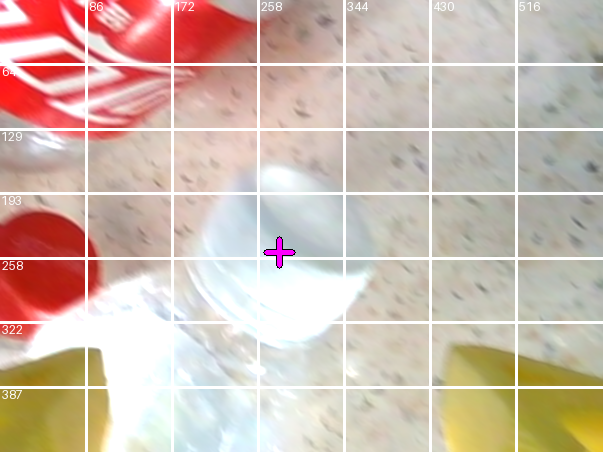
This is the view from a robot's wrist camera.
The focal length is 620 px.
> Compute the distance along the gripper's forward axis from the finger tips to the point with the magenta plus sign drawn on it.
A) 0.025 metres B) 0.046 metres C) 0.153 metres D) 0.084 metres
A
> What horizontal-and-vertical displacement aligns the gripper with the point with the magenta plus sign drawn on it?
0.001 metres right, then 0.005 metres up
